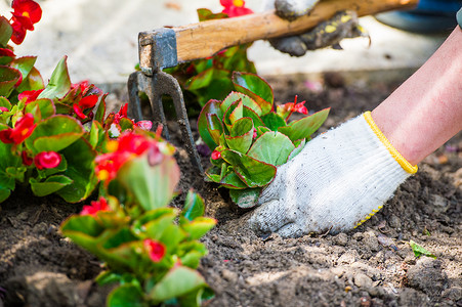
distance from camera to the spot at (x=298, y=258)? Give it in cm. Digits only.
63.3
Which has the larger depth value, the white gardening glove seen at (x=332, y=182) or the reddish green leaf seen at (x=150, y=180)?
white gardening glove
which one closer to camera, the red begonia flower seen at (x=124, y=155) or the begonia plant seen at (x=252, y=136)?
red begonia flower
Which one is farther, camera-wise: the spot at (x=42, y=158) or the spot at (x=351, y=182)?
spot at (x=351, y=182)
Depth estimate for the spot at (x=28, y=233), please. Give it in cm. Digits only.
60.0
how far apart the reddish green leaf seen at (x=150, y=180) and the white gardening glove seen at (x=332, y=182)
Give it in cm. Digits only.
24.8
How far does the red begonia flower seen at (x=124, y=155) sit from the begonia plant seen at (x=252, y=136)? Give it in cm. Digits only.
19.0
